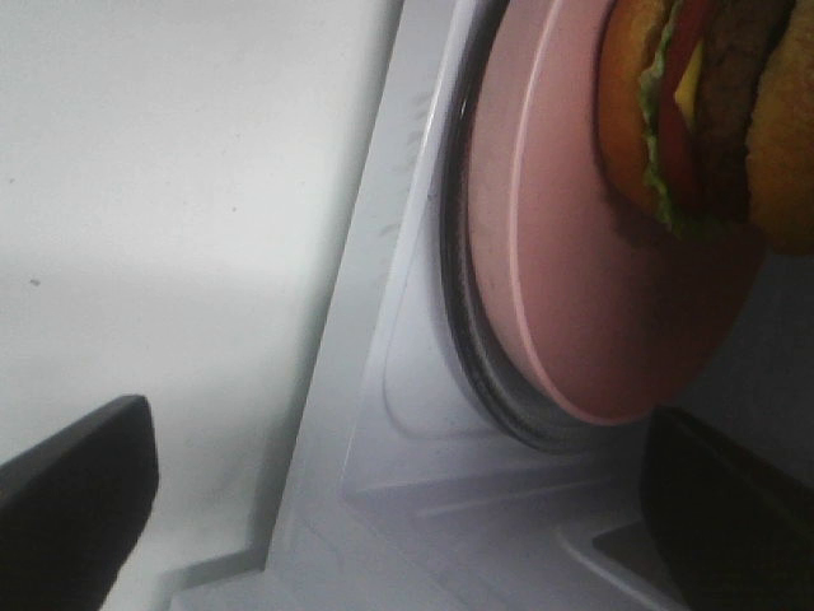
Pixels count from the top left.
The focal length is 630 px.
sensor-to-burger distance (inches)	8.3
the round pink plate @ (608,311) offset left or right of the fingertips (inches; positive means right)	+3.7
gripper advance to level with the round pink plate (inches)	6.3
